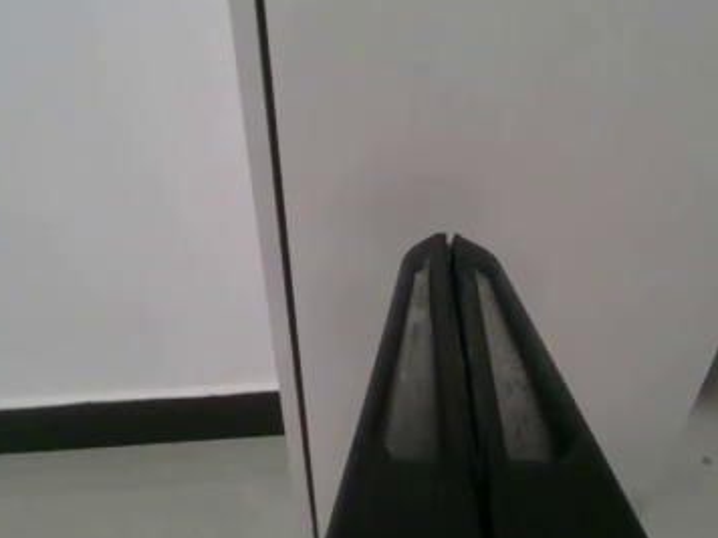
<question>Find the distance between the surface at (610, 192) and the camera. A rough figure will do. Say it as you would aloud.</question>
<answer>ten inches</answer>
<question>Distance from the surface at (120, 472) to the surface at (261, 404)? A rough figure will do. Say it as you would aloud.</question>
<answer>six inches</answer>
<question>Let me check the distance from the surface at (610, 192) to the surface at (200, 91). A rough figure will do. Say it as you would aloud.</question>
<answer>thirteen inches</answer>
<question>what is distance of the surface at (559, 212) to the camera
A rough figure will do. Say it as you would aloud.</question>
<answer>ten inches</answer>
<question>From where this photo was taken, how far away is the surface at (120, 472)? A rough figure will do. Say it as you would aloud.</question>
<answer>twenty-seven inches</answer>
<question>Pick the farther one: the surface at (3, 77) or the surface at (261, 404).</question>
<answer>the surface at (261, 404)</answer>
